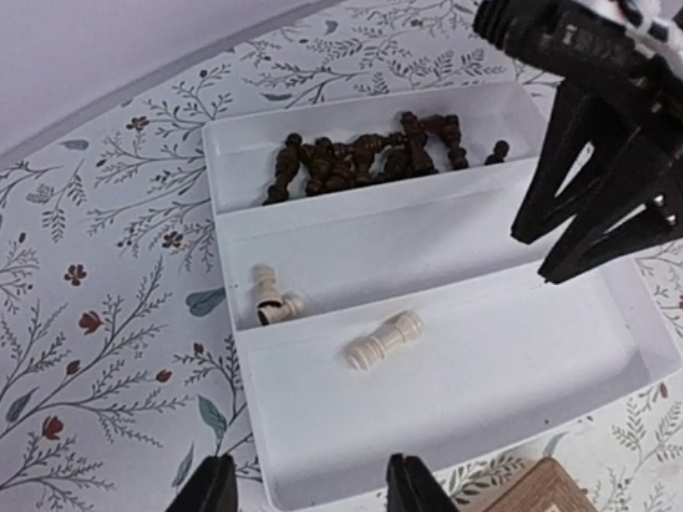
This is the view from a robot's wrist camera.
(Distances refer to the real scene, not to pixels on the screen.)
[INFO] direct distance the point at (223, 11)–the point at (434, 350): 37.9 centimeters
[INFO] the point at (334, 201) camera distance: 32.9 centimeters
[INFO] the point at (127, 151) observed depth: 37.3 centimeters
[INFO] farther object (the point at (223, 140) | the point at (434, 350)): the point at (223, 140)
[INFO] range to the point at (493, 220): 35.7 centimeters
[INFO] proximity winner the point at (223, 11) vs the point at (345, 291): the point at (345, 291)
